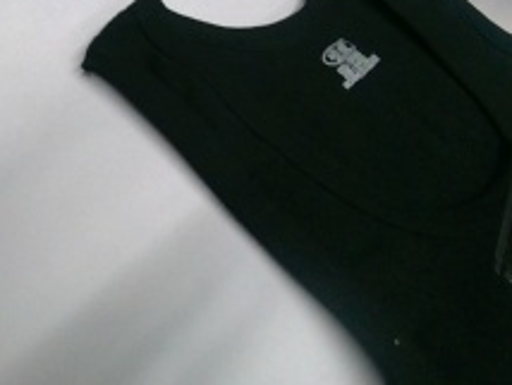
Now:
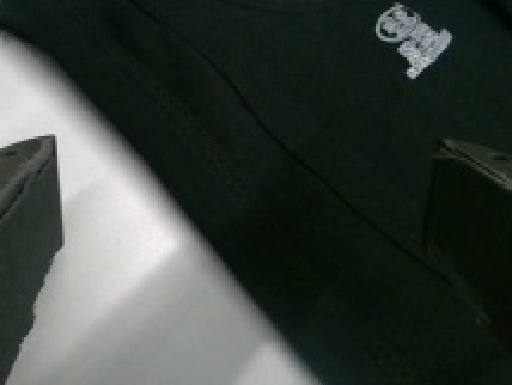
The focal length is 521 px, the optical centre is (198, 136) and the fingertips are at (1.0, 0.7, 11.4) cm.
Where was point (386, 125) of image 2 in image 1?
[326, 119]
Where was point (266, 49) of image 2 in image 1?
[246, 75]
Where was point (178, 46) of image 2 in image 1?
[190, 77]
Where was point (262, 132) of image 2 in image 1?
[244, 127]
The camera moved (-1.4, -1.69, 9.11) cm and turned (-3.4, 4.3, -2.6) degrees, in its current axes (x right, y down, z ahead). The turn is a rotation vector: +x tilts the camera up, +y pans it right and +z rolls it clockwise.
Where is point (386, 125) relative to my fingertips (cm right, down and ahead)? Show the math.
In image 1: (326, 119)
Lens distortion: small
Without the rotation = (326, 119) rotated by (3.4, -4.3, 2.6) degrees = (287, 93)
Disparity in x = 287 - 386 = -99 px
Pixels from centre = 287 - 198 = 89 px
Depth = (focal length · move right - pixels from centre · move ahead) / disparity = (521 · (-1.4) - 89 · 9.11) / (-99) = (-729.4 - 810.79) / (-99) = -1540.19 / (-99) = 15.6 cm
Right of the camera = (x - centre x) · depth / focal length = (386 - 198) · 15.6 / 521 = 5.6 cm
Down from the camera = (y - centre y) · depth / focal length = (125 - 136) · 15.6 / 521 = -0.3 cm
Offset = (right, down, depth) - fingertips = (5.6, -0.3, 15.6) - (1.0, 0.7, 11.4) = (4.6, -1.0, 4.2) cm
Would the fingertips close on that exact spot? no
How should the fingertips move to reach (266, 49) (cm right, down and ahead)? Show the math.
In image 1: (246, 75)
Lens distortion: small
Without the rotation = (246, 75) rotated by (3.4, -4.3, 2.6) degrees = (210, 45)
Disparity in x = 210 - 266 = -56 px
Pixels from centre = 210 - 198 = 12 px
Depth = (focal length · move right - pixels from centre · move ahead) / disparity = (521 · (-1.4) - 12 · 9.11) / (-56) = (-729.4 - 109.32) / (-56) = -838.72 / (-56) = 15.0 cm
Right of the camera = (x - centre x) · depth / focal length = (266 - 198) · 15.0 / 521 = 2.0 cm
Down from the camera = (y - centre y) · depth / focal length = (49 - 136) · 15.0 / 521 = -2.5 cm
Offset = (right, down, depth) - fingertips = (2.0, -2.5, 15.0) - (1.0, 0.7, 11.4) = (1.0, -3.2, 3.6) cm
Would the fingertips close on that exact spot? no
